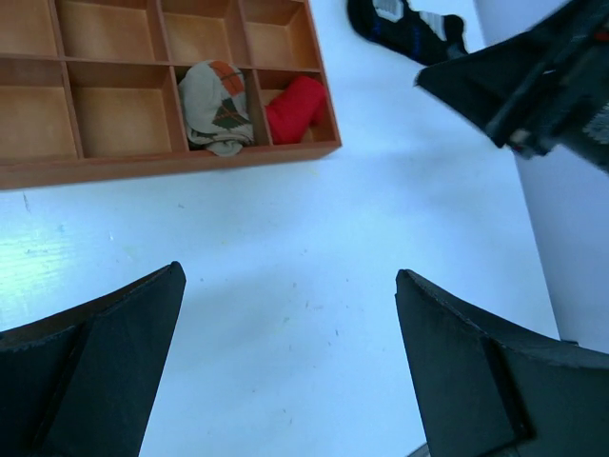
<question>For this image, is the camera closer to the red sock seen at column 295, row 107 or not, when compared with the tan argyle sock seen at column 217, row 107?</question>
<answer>no</answer>
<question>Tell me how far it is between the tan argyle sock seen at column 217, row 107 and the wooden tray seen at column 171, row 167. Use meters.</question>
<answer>approx. 0.070 m</answer>
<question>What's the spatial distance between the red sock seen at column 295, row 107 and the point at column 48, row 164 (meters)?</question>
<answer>approx. 0.234 m</answer>
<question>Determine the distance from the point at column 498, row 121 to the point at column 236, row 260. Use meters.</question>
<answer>approx. 0.267 m</answer>
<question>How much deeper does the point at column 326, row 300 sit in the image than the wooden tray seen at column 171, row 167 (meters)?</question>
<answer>approx. 0.094 m</answer>
